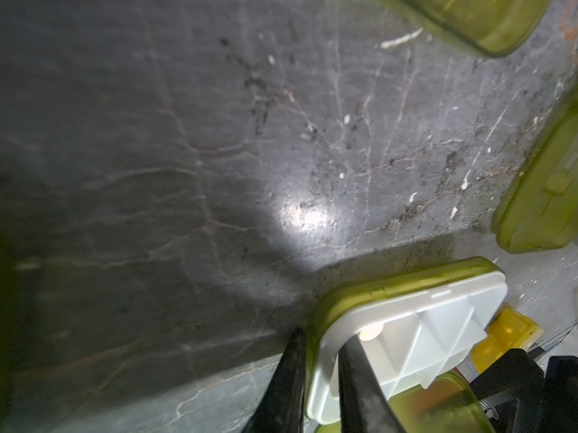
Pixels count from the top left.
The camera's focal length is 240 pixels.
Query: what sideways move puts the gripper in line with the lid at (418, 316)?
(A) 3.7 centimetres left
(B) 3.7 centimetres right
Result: B
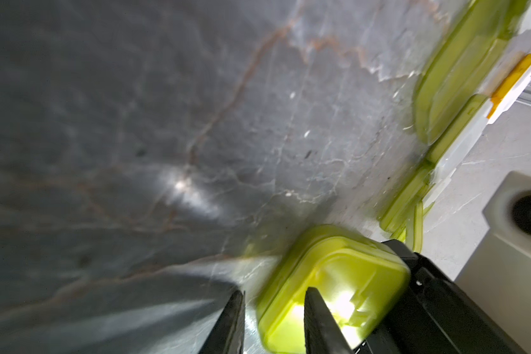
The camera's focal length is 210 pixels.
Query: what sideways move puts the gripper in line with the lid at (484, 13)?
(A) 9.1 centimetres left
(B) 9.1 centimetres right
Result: B
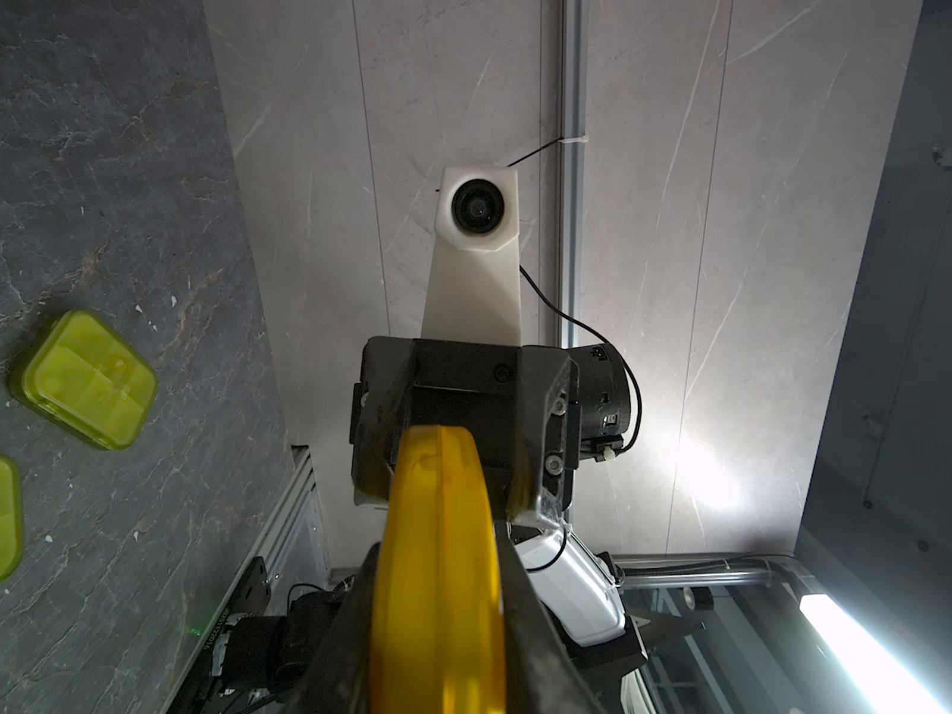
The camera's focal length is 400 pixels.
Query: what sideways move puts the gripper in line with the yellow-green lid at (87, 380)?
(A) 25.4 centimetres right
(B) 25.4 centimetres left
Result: B
